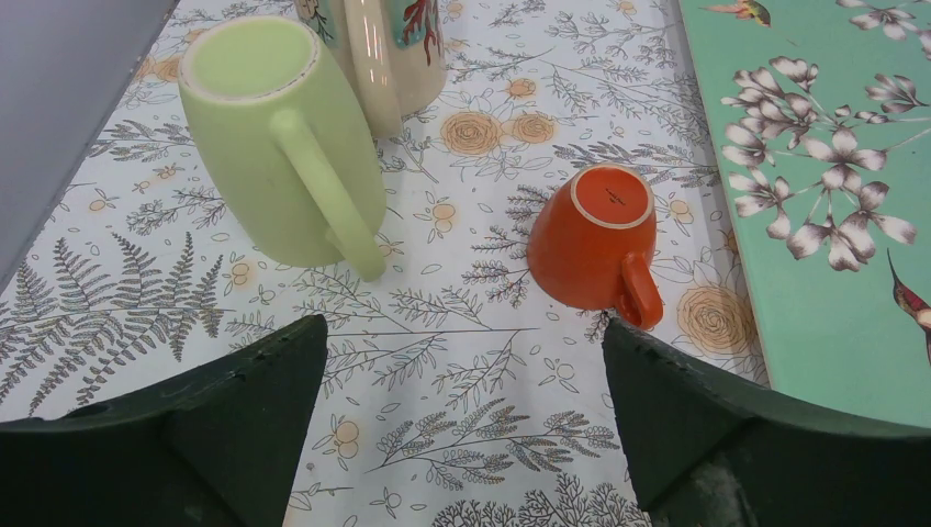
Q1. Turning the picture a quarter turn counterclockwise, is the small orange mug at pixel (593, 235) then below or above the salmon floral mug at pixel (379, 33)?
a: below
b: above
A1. b

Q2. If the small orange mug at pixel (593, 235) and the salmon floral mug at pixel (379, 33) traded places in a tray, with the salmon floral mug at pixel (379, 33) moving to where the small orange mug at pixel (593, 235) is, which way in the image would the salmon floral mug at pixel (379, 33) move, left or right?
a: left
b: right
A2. b

